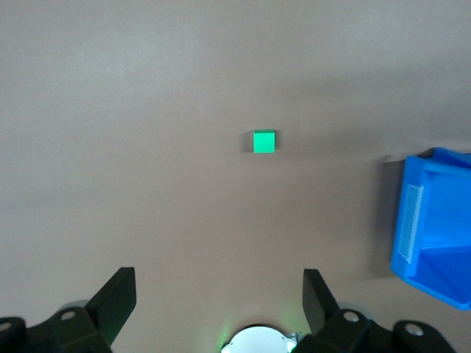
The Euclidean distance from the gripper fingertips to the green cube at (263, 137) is 14.4 inches.
